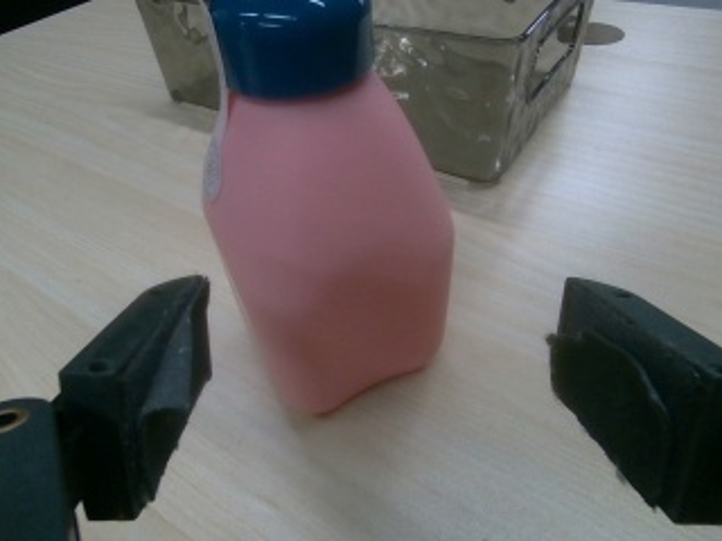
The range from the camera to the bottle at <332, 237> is 12.6 cm.
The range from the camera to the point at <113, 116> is 35.5 cm.
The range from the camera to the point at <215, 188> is 12.9 cm.
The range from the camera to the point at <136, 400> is 6.6 cm.
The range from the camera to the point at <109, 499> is 6.7 cm.
